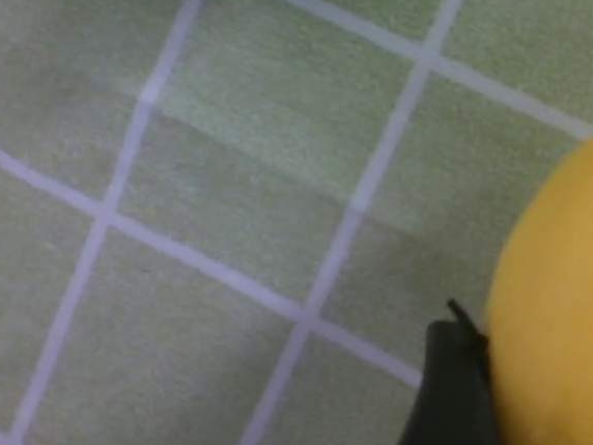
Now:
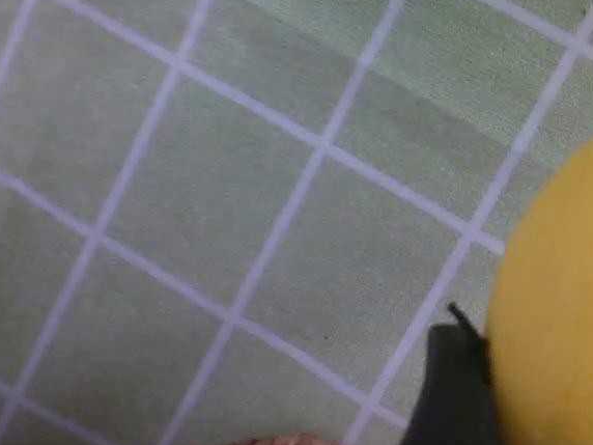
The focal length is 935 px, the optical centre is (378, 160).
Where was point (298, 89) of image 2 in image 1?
[270, 244]
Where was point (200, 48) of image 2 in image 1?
[133, 193]
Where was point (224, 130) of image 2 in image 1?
[174, 301]
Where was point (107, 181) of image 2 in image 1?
[23, 373]
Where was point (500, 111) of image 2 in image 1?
hidden
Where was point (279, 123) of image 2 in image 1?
[247, 291]
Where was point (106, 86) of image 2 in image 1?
[15, 246]
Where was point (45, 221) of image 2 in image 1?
out of view
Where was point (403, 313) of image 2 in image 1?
out of view
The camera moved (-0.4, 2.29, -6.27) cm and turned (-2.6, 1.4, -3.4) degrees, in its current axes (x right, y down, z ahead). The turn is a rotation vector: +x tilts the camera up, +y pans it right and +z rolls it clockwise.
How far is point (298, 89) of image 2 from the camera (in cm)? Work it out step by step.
Same point in image 1: (270, 244)
Lens distortion: small
Corrected for the turn = (270, 244) rotated by (2.6, -1.4, 3.4) degrees = (244, 194)
Parallax in y = 194 - 89 = 105 px
Pixels from centre = 194 - 160 = 34 px
Depth = (focal length × move down - pixels from centre × move ahead) / parallax = (935 × 2.29 - 34 × (-6.27)) / 105 = (2141.15 - (-213.18)) / 105 = 2354.33 / 105 = 22.4 cm
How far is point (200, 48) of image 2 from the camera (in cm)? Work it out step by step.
Same point in image 1: (133, 193)
Lens distortion: small
Corrected for the turn = (133, 193) rotated by (2.6, -1.4, 3.4) degrees = (108, 135)
Parallax in x = 108 - 200 = -92 px
Pixels from centre = 108 - 378 = -270 px
Depth = (focal length × move right - pixels from centre × move ahead) / parallax = (935 × (-0.4) - (-270) × (-6.27)) / (-92) = (-374 - 1692.9) / (-92) = -2066.9 / (-92) = 22.5 cm
